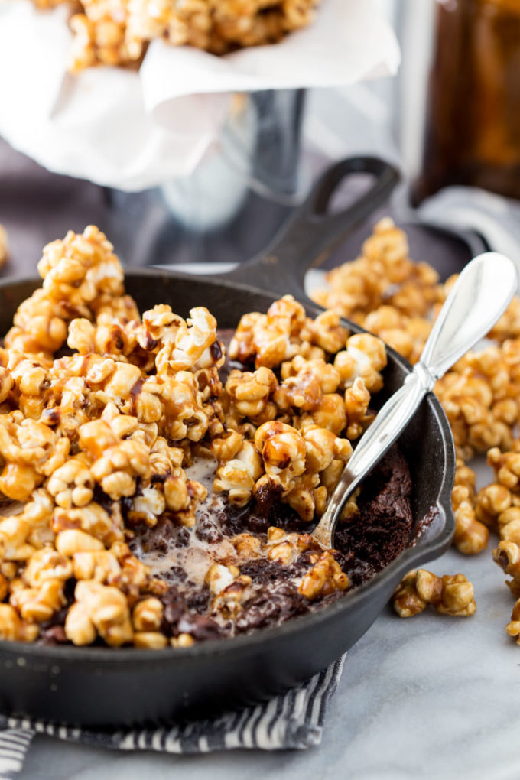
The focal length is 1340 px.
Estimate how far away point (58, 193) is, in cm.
94.2
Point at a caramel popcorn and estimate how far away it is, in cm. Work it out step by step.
Pixel: (434, 594)
Opposite edges: (394, 593), (473, 596)
Size in pixels = sqrt((473 - 394)**2 + (596 - 593)**2) = 79 px
True size ~ 3.6 cm
Depth = focal length * true size / size in pixels = 1340 * 3.6 / 79 = 61.1 cm
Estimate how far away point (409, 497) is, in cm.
59.8
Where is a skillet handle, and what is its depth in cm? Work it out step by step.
Pixel: (316, 229)
Opposite edges: (253, 286), (385, 161)
Size in pixels = sqrt((385 - 253)**2 + (286 - 161)**2) = 182 px
True size ~ 9.8 cm
Depth = focal length * true size / size in pixels = 1340 * 9.8 / 182 = 72.2 cm
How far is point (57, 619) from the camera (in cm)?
51.0
